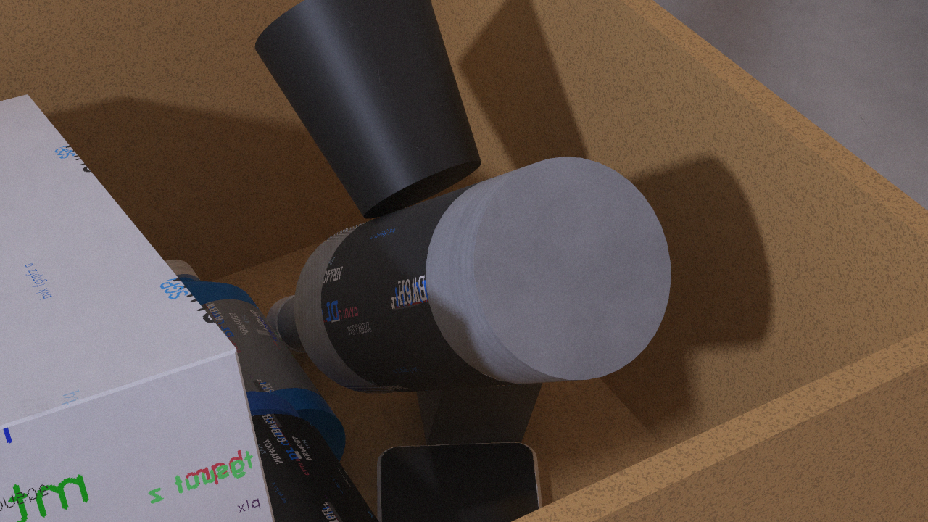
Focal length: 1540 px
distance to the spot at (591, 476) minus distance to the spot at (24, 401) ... 32.2cm.
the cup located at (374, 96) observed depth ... 60.2cm.
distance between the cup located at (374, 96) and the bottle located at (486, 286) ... 12.8cm.
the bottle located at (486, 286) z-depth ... 50.6cm.
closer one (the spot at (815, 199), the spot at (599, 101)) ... The spot at (815, 199).
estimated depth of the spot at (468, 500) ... 70.6cm.
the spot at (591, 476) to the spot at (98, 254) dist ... 31.2cm.
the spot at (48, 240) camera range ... 51.1cm.
